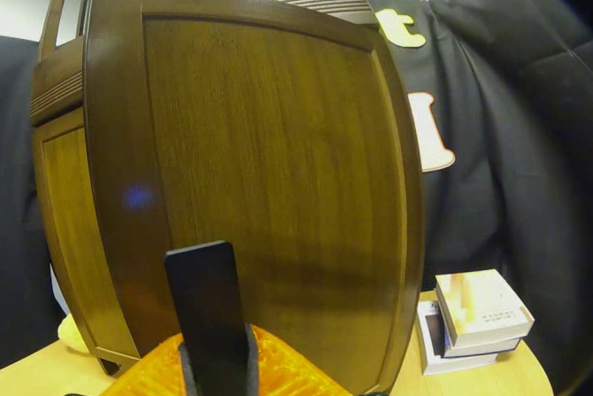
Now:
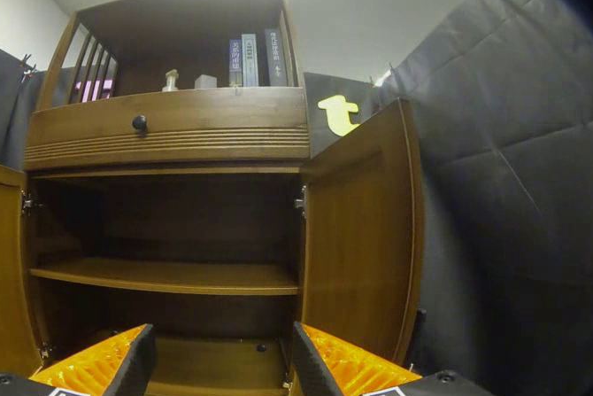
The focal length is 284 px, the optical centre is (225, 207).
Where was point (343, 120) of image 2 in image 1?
[401, 32]
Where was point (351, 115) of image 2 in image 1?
[408, 26]
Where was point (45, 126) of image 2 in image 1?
[45, 74]
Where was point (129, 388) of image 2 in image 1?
on the gripper
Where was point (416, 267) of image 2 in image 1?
moved
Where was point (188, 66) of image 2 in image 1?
out of view
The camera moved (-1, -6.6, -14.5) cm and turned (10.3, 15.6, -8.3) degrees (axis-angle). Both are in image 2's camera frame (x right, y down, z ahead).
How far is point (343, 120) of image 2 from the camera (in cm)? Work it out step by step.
Match in image 1: (401, 32)
Lens distortion: too large to triangulate
Depth by eye ≈ 120.3 cm
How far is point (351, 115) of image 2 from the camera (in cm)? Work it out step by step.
Match in image 1: (408, 26)
Lens distortion: too large to triangulate
Depth by eye ≈ 121.6 cm
